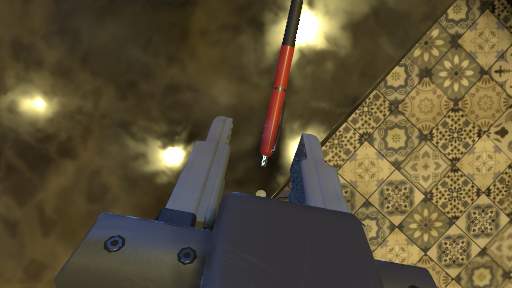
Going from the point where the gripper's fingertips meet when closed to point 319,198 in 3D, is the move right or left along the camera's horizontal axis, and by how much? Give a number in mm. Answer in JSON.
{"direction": "right", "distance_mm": 22}

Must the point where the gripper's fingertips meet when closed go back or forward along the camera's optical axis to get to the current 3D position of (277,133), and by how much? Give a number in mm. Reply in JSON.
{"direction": "forward", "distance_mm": 32}

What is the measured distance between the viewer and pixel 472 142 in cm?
121.8

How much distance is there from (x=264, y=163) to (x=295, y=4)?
0.381 feet

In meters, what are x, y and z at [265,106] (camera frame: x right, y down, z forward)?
(0.007, -0.029, 0.198)

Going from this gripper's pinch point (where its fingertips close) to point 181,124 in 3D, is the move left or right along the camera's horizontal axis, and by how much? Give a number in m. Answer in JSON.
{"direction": "left", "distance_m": 0.061}

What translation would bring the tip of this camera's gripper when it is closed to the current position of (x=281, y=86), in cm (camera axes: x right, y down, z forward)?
(1.4, -4.2, 3.0)

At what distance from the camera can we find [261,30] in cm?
19.4

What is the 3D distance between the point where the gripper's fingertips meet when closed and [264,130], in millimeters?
37

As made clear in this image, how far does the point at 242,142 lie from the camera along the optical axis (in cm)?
20.0

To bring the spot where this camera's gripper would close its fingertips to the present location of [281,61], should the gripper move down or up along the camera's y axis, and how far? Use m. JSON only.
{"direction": "up", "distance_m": 0.060}

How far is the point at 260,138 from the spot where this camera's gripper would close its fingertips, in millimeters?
42

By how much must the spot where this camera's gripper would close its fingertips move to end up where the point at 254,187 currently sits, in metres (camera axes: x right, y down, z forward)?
(-0.005, 0.034, 0.045)

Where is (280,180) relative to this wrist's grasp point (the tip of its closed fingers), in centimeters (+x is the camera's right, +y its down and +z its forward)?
(1.5, 2.8, 4.5)

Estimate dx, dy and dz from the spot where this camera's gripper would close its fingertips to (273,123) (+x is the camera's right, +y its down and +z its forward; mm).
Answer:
(9, -15, 31)

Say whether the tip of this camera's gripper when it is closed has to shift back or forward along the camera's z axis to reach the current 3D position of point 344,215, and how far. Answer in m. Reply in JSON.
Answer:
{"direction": "back", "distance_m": 0.102}

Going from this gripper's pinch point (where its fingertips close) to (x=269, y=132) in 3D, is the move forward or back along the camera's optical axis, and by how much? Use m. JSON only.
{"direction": "forward", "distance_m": 0.032}

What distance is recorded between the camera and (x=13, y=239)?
0.20m
